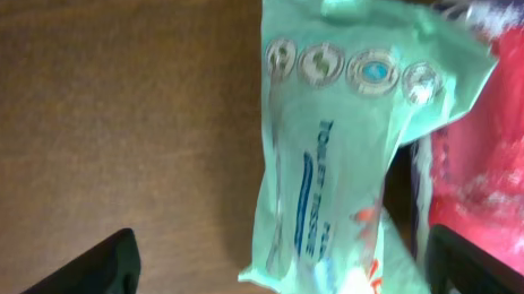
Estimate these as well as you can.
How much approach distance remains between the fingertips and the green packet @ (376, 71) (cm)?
About 2.7 cm

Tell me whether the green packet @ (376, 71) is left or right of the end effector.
Right

